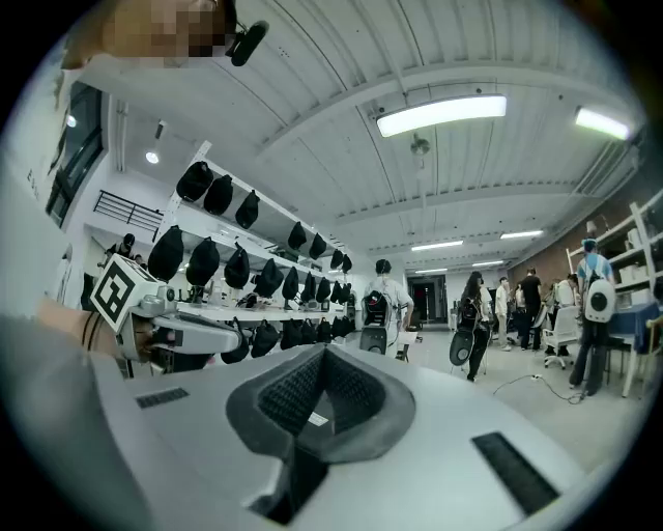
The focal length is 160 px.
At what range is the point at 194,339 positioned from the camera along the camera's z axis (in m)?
0.129

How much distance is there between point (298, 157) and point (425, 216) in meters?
2.487

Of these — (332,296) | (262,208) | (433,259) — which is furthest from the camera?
(433,259)

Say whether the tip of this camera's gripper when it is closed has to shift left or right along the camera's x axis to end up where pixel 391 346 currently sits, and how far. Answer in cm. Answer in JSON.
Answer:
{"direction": "right", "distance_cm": 67.9}

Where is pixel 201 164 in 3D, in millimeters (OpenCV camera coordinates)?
(-714, -579, 633)

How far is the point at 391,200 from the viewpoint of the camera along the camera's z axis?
2.562 meters

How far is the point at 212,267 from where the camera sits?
673 millimetres

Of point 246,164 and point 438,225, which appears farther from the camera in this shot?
point 438,225

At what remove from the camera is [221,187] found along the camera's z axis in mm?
737

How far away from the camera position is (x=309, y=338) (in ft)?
4.092

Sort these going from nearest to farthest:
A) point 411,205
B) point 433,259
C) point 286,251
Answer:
1. point 286,251
2. point 411,205
3. point 433,259

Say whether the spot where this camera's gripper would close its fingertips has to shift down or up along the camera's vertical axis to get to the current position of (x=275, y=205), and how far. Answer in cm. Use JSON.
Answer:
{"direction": "up", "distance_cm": 55.6}

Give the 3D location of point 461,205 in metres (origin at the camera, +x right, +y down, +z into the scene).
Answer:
(2.513, -1.179, 2.337)

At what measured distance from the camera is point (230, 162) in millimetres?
1763

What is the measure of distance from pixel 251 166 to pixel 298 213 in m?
1.345

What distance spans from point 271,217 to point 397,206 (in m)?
2.228

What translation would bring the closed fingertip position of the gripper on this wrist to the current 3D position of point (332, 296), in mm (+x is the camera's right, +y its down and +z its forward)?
(40, 278, 1706)

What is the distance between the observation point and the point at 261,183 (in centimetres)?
223.3

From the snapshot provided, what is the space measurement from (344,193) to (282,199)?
3.701ft

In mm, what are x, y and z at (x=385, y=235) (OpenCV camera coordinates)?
(1464, -825, 3864)

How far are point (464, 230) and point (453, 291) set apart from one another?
2248 millimetres

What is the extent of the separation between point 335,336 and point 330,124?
2361 mm

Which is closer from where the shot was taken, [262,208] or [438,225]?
[262,208]

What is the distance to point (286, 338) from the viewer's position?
1.063m

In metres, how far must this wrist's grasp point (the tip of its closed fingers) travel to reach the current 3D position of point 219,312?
0.913

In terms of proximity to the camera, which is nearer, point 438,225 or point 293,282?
point 293,282

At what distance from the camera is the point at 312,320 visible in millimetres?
1521
